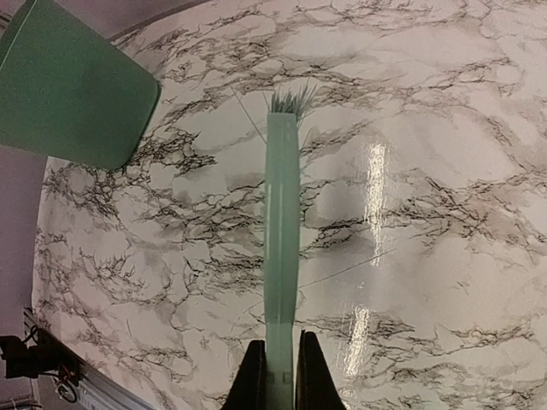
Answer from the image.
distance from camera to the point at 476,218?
About 24.6 cm
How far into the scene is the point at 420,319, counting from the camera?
About 25.4 cm
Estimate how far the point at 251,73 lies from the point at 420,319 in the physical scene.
About 36.9 cm
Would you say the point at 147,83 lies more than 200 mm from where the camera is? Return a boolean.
True
